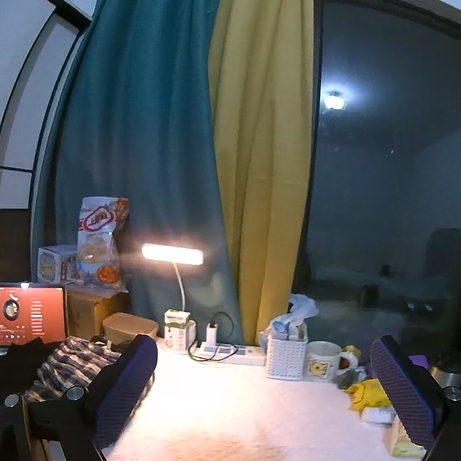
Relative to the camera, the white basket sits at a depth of sixty-two centimetres.
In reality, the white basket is nine centimetres wide.
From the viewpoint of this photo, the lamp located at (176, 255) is sixty centimetres away.
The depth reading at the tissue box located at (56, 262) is sixty-one centimetres.
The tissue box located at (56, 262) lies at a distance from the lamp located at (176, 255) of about forty-two centimetres.
